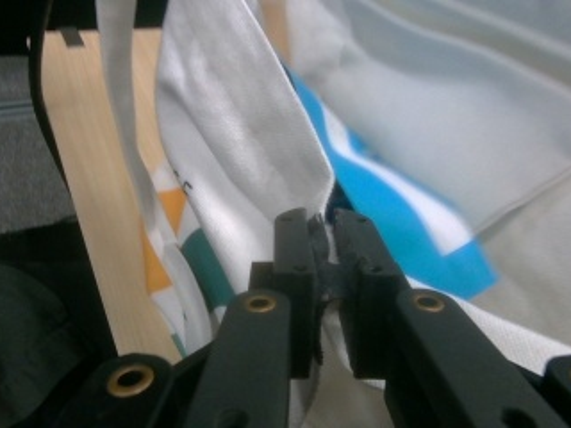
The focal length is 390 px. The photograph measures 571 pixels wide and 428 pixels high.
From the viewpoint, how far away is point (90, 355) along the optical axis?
38.1 cm

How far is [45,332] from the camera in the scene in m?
0.384

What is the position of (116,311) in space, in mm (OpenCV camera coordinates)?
(-132, 76, 301)

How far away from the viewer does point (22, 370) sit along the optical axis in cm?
35.8

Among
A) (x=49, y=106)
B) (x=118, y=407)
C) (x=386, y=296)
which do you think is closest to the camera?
(x=118, y=407)

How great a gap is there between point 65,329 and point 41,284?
0.061m

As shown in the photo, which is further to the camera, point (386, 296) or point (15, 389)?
point (15, 389)

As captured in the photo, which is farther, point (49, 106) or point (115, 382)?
point (49, 106)

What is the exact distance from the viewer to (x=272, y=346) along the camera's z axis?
60 millimetres

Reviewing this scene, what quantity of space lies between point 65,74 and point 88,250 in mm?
255

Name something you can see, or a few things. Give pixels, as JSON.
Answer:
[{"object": "blue packet", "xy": [405, 214]}]

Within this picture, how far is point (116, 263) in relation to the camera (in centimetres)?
32.6

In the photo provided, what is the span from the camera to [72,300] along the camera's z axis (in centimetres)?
41.3

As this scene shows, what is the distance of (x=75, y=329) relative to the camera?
0.394 meters

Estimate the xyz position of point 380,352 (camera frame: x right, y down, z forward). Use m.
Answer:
(0.020, 0.028, 0.080)

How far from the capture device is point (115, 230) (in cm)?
34.5

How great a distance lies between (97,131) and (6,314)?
207 mm

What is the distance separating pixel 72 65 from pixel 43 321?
0.303 meters
